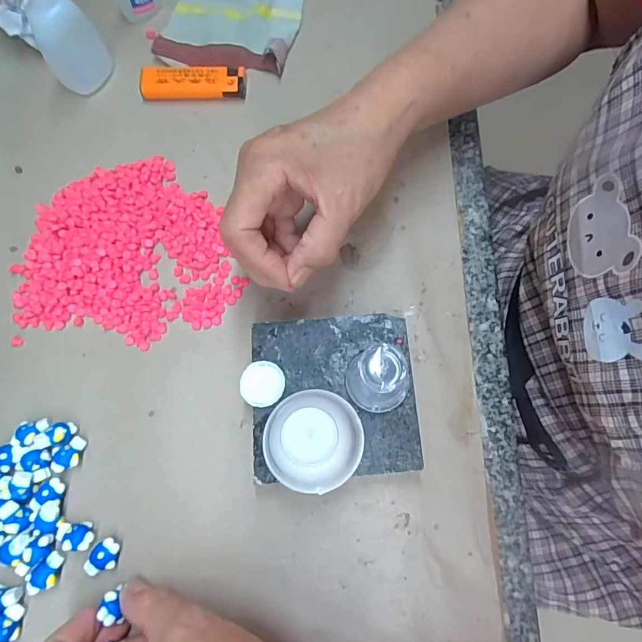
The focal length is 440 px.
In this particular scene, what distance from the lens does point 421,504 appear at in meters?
0.260

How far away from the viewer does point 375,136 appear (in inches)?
9.43

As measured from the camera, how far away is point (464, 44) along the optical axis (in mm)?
271

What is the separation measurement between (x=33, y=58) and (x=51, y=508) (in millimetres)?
342

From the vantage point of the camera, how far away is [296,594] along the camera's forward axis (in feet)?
0.813

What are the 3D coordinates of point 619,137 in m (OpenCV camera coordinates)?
(0.149, -0.091, 0.213)

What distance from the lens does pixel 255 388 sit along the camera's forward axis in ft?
0.873

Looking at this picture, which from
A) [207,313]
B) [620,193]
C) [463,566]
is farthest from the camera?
[207,313]

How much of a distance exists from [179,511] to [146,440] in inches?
1.89

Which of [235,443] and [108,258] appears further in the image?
[108,258]

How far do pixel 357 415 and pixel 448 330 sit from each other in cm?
8.8

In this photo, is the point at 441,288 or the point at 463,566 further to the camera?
the point at 441,288

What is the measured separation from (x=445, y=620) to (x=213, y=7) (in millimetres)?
488

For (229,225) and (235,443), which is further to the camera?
(235,443)

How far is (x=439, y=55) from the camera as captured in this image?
264 mm

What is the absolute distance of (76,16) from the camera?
33.2cm

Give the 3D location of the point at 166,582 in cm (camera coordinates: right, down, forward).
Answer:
(-8.7, 14.9, 25.3)

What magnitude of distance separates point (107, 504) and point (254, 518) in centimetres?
8.9

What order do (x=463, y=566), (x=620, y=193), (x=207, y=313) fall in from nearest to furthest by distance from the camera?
1. (x=620, y=193)
2. (x=463, y=566)
3. (x=207, y=313)

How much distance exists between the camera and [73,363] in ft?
0.982

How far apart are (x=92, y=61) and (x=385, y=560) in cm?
41.3

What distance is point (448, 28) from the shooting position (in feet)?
0.895

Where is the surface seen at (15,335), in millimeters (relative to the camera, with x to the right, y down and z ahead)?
(-205, 10, 308)
